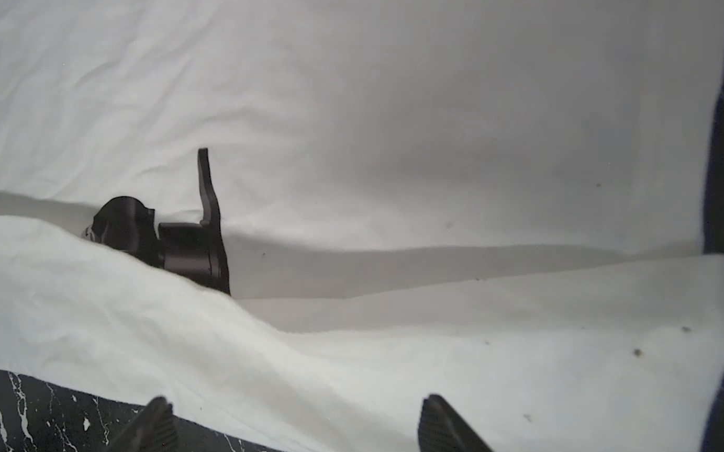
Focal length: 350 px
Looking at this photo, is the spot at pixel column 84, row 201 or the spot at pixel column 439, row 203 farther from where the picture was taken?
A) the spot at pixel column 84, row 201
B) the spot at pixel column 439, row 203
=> A)
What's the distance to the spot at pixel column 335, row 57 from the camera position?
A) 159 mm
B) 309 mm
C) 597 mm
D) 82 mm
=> A)
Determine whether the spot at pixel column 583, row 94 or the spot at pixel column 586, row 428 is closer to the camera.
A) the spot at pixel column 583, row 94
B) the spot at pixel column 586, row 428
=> A)
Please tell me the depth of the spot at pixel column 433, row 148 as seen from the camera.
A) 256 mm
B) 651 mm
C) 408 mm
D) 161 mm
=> D)
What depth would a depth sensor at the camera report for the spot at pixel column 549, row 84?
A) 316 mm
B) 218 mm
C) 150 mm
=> C)
